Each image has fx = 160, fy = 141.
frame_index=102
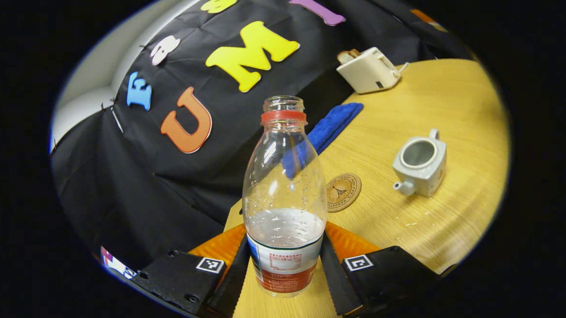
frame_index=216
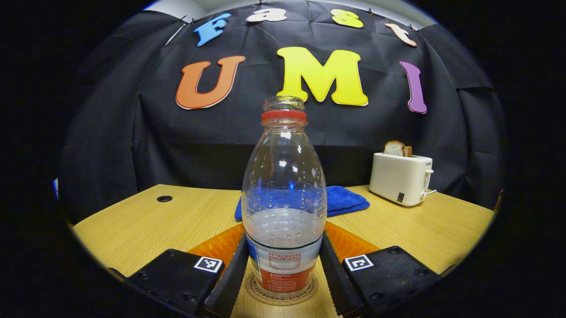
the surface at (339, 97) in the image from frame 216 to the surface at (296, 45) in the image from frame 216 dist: 0.302 m.
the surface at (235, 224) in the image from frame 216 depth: 0.289 m.
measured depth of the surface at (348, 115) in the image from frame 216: 0.480 m.
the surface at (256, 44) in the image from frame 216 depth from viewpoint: 0.460 m.
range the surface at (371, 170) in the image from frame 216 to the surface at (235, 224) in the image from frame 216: 0.470 m.
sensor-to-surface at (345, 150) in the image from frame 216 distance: 0.491 m.
